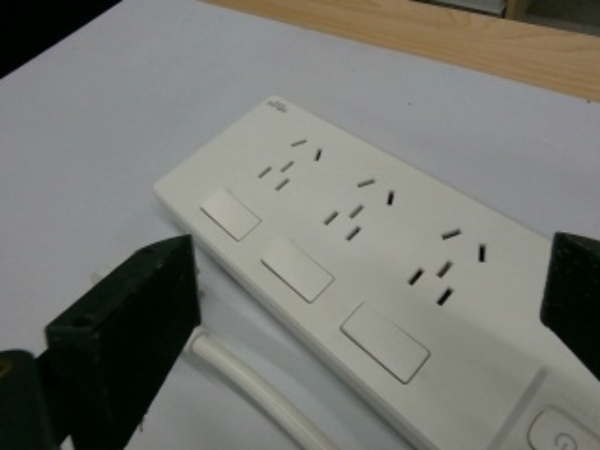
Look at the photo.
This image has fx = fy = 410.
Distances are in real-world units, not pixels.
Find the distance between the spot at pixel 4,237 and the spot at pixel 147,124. 105 mm
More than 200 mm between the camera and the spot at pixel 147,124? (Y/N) Y
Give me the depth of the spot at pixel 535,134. 204 mm
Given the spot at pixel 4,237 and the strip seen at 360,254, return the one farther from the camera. the spot at pixel 4,237
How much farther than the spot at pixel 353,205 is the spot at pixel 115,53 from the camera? 173 mm
